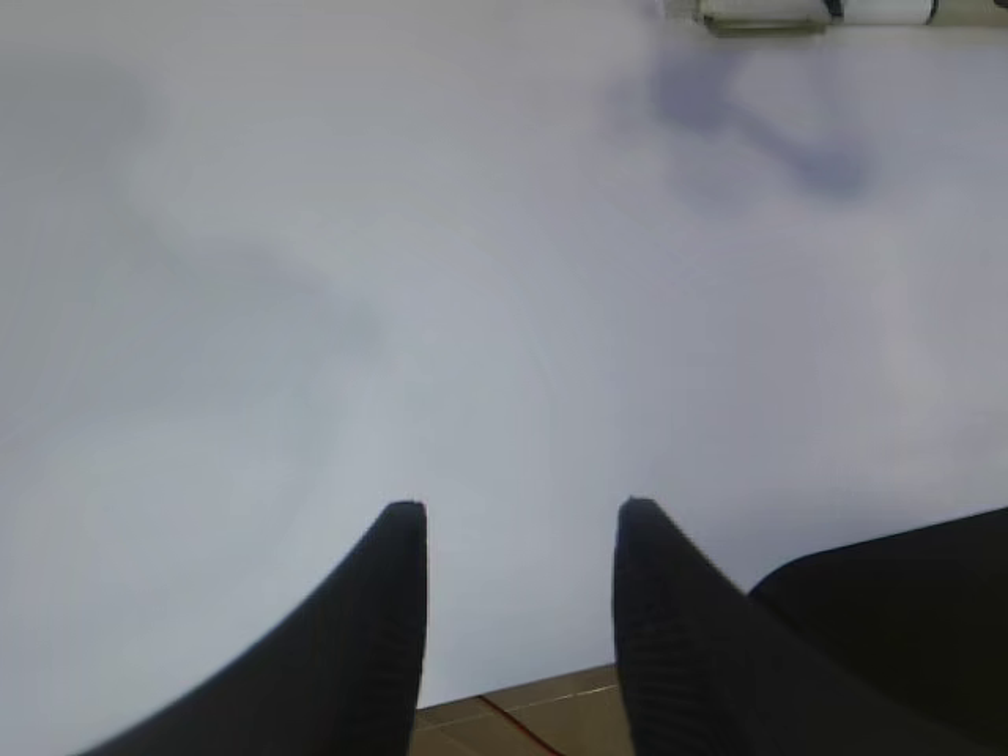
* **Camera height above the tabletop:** 30.7 centimeters
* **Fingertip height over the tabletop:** 18.9 centimeters
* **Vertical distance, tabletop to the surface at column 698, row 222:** 0.0 centimeters
